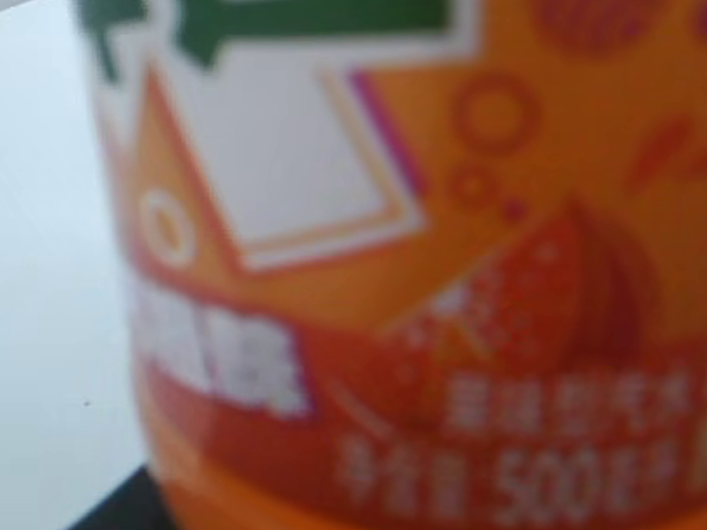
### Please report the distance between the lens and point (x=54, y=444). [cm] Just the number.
30.4

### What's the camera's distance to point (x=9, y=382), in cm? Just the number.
32.8

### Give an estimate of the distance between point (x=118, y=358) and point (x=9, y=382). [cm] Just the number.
3.7

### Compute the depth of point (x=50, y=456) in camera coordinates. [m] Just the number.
0.300

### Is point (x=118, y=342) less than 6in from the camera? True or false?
False.

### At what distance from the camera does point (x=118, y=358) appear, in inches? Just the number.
13.3

